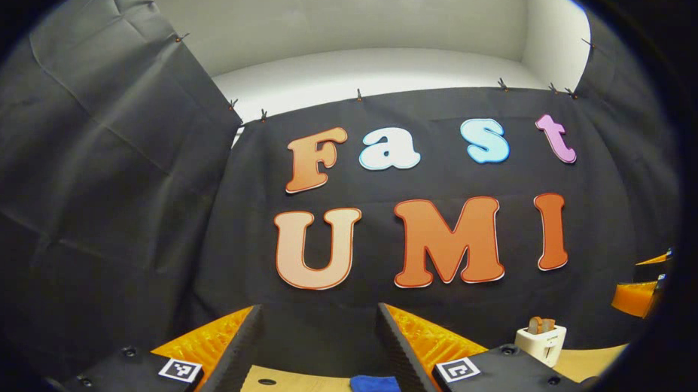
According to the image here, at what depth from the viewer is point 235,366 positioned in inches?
2.95

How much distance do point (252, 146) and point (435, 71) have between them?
172.4cm

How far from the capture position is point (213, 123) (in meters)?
0.975

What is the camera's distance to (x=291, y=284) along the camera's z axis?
0.763 meters

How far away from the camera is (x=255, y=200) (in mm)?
968

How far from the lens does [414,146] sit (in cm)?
93.2

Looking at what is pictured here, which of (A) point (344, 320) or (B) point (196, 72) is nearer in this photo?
(A) point (344, 320)

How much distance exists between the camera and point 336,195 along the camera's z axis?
0.896 m

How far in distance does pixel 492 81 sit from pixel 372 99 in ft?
4.694

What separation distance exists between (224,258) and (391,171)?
750 millimetres

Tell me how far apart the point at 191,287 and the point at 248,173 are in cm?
63.5

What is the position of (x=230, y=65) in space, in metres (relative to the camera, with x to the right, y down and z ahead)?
(-1.259, -1.697, 2.088)

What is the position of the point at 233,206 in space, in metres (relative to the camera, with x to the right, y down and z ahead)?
(-0.492, 0.050, 0.940)

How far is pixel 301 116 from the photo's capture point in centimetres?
116.6

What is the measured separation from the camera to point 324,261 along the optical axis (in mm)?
785

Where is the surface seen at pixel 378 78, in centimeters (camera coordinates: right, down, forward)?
(27.1, -110.0, 177.5)

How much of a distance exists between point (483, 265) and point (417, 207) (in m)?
0.322

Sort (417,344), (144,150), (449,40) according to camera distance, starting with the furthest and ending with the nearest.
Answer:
(449,40)
(144,150)
(417,344)

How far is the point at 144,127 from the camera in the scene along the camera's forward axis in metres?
0.549

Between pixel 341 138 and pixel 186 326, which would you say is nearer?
pixel 186 326

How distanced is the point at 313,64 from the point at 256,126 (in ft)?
4.086

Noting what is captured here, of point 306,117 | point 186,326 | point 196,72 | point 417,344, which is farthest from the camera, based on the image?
point 306,117
